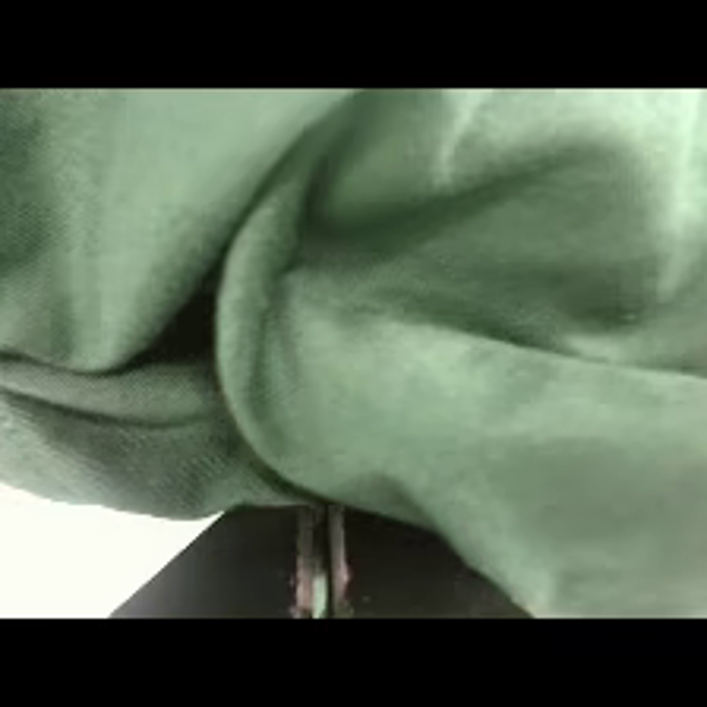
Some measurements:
1. Compute the depth of pixel (36, 566) in camera coordinates. Round it.
6 in.
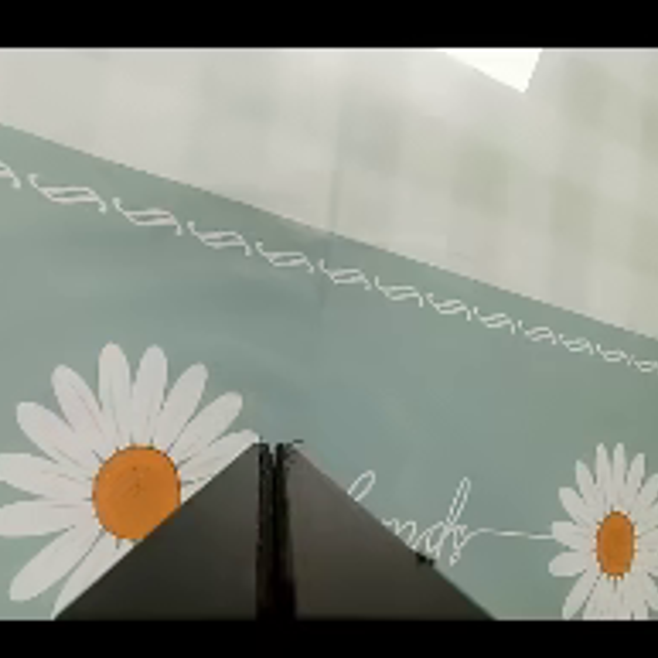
2. Compute the depth of pixel (588, 332) in camera coordinates. Round it.
20 in.
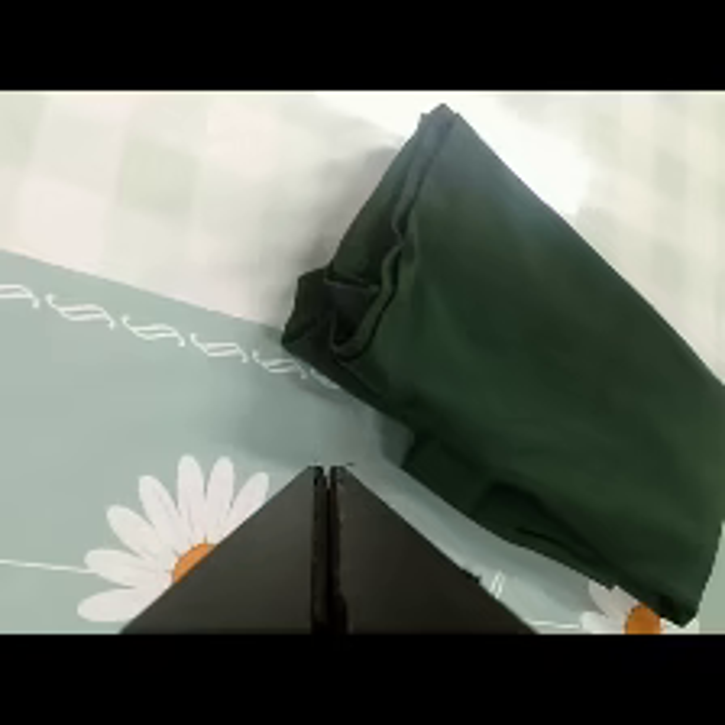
3. Compute the depth of pixel (43, 467) in camera coordinates. Round it.
13 in.
